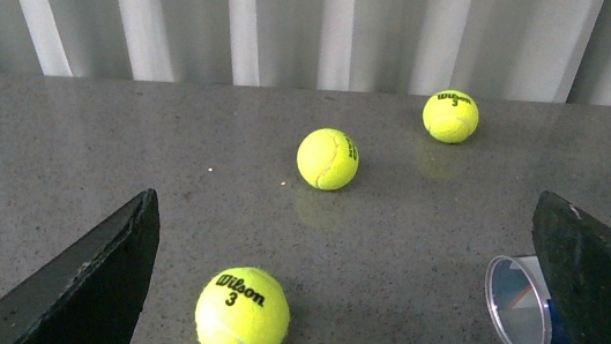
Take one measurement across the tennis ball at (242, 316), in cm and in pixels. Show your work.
True size ≈ 6.5 cm
Edge pixels: (195, 316), (289, 316)
Size in pixels = 289 - 195 = 94 px
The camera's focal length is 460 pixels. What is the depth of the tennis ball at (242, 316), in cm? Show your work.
Distance from the camera = focal length * true size / size in pixels = 460 * 6.5 / 94 = 31.8 cm
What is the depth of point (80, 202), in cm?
47.0
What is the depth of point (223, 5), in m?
0.653
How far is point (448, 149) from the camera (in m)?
0.591
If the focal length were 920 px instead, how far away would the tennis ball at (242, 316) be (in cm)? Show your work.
Distance from the camera = focal length * true size / size in pixels = 920 * 6.5 / 94 = 63.6 cm
